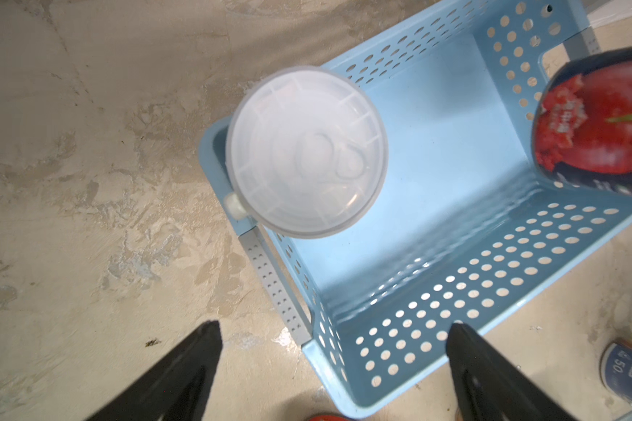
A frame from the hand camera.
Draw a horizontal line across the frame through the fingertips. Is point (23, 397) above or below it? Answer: below
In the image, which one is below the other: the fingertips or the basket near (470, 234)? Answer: the fingertips
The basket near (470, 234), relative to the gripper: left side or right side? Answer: right
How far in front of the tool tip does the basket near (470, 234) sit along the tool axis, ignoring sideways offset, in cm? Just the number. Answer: 15.6
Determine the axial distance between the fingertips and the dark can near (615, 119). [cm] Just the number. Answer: 7.0
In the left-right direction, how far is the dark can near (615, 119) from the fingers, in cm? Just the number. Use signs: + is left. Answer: -14.8
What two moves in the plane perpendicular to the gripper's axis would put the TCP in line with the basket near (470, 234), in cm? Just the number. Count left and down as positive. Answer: [-14.4, 6.5]
